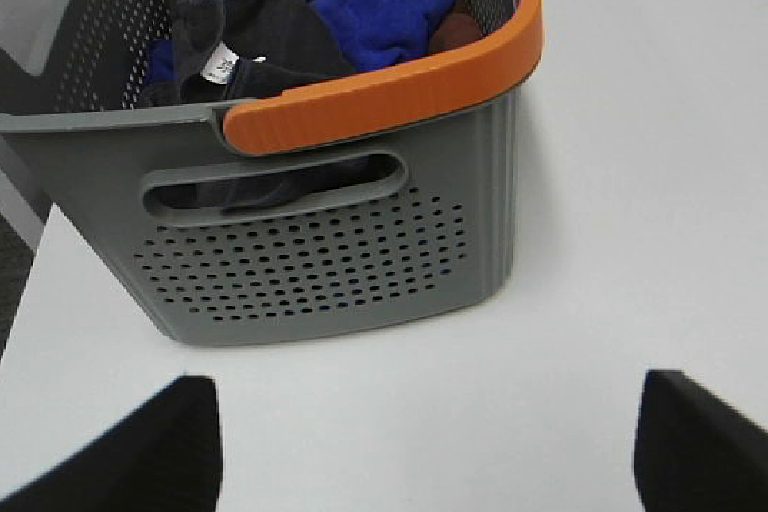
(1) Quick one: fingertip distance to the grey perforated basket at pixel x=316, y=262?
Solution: About 261 millimeters.
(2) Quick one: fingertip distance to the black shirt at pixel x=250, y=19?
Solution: About 447 millimeters.
